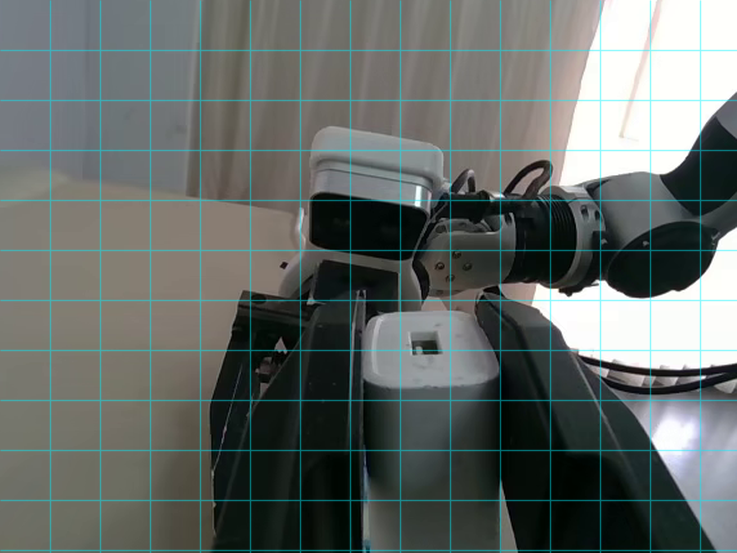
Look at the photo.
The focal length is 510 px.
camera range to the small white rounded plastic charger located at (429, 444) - 7.6cm.
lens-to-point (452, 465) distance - 7.7cm.
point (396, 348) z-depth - 8.3cm.
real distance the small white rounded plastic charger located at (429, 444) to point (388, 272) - 13.0cm.
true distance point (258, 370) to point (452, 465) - 12.8cm.
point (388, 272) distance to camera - 20.3cm.
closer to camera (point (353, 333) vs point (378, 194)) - Point (353, 333).
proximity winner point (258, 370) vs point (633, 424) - Point (633, 424).
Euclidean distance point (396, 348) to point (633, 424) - 3.6cm.
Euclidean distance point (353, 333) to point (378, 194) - 9.2cm.
